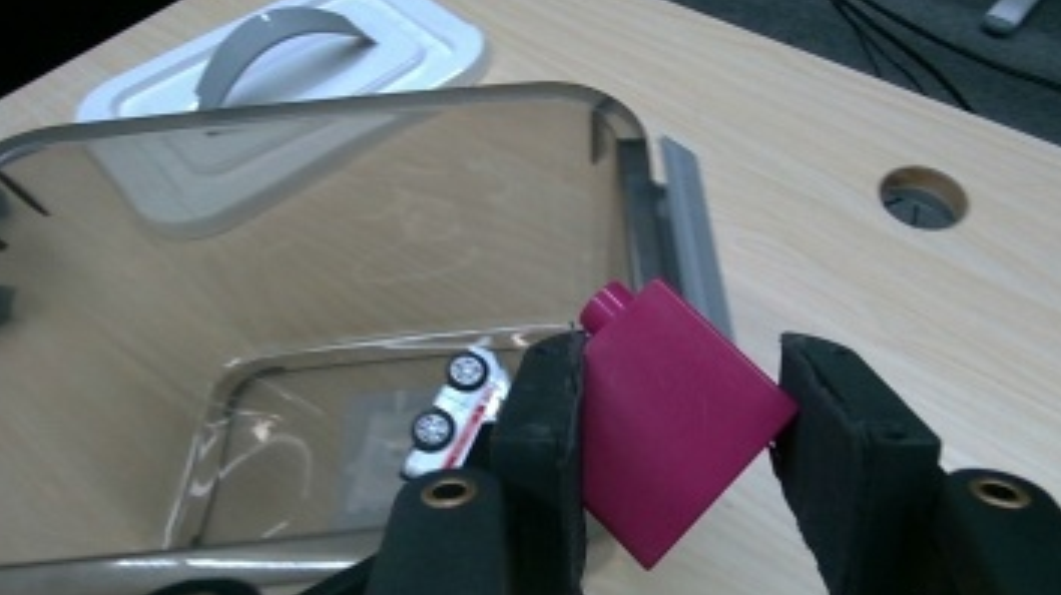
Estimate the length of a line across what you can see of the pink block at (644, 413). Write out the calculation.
Physical size ~ 2.7 cm
Endpoints: (588, 361), (724, 488)
Size in the image = sqrt((724 - 588)**2 + (488 - 361)**2) = 186 px
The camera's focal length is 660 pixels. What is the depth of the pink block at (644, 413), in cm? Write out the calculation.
Depth = focal length * physical size / size in the image = 660 * 2.7 / 186 = 9.6 cm
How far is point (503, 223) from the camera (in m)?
0.277
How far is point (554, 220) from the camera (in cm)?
27.2
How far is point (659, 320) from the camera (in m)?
0.098
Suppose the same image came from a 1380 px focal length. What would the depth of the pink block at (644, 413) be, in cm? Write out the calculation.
Depth = focal length * physical size / size in the image = 1380 * 2.7 / 186 = 20.0 cm
